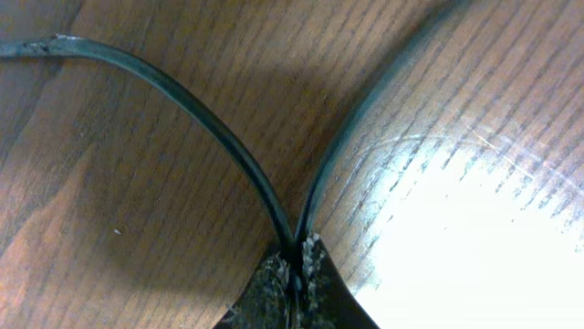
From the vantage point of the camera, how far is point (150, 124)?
0.098m

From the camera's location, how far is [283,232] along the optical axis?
0.095 m

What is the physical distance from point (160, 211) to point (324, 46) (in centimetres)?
7.7

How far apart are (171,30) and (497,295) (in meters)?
0.135

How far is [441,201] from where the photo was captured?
3.62 inches

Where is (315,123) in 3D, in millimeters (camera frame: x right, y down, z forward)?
(8, -12, 92)

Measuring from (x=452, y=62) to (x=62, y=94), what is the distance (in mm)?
125

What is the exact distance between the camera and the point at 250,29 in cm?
8.9

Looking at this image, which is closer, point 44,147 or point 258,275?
point 258,275

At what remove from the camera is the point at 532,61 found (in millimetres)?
82

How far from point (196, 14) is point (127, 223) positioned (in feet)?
0.246

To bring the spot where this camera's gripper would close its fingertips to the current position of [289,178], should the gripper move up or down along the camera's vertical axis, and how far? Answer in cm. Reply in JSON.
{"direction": "up", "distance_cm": 3.0}

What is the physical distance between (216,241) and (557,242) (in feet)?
0.358

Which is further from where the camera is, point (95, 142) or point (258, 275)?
point (95, 142)

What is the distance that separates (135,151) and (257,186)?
4.4cm

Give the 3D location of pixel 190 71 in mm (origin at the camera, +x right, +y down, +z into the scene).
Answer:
(-31, -29, 93)

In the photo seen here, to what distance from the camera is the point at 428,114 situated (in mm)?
88

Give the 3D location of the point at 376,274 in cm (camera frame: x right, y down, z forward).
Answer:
(2.9, 3.7, 9.9)

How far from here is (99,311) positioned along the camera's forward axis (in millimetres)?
114

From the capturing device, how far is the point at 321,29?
0.285 ft

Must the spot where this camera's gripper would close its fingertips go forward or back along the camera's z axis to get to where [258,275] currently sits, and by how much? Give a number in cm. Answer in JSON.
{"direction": "back", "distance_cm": 1.9}

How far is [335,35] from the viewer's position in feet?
0.285

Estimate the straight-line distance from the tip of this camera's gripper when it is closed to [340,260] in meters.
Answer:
0.018

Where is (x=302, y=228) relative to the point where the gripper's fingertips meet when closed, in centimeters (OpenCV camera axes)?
(0.4, -1.4, 0.1)
